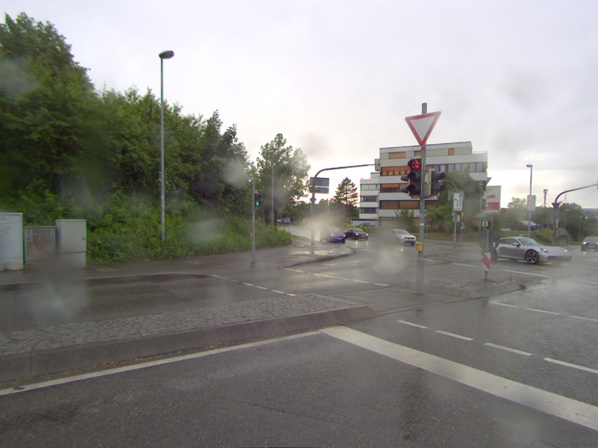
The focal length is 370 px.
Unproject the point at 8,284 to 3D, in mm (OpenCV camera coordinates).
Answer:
(-6580, 1311, 8032)

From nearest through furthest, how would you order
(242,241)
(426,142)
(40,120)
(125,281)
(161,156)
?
1. (426,142)
2. (125,281)
3. (40,120)
4. (161,156)
5. (242,241)

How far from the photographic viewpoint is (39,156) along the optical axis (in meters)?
13.4

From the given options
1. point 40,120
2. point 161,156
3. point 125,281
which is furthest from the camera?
point 161,156

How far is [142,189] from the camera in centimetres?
1854

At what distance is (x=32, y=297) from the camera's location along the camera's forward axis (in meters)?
10.2

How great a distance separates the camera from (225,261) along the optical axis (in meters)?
14.0

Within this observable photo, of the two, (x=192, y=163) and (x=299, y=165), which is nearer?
(x=192, y=163)

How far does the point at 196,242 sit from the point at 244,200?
16.7m

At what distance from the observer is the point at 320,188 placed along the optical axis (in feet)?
98.0

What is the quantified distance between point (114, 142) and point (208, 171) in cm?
700

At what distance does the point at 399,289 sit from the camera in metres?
8.73

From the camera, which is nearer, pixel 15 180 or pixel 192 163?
pixel 15 180

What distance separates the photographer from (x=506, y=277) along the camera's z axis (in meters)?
10.3

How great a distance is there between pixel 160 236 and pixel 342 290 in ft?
30.5

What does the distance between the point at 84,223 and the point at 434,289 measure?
40.1ft

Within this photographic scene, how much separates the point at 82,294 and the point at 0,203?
14.9ft

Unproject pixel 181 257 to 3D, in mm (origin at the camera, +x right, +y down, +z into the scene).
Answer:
(-4965, 1356, 15379)

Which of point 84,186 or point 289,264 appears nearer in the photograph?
point 289,264

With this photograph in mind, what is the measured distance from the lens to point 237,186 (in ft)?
87.4

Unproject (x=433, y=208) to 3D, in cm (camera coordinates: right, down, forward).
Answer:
(2118, -240, 5920)

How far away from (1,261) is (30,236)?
0.94m

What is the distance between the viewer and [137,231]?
1416 cm
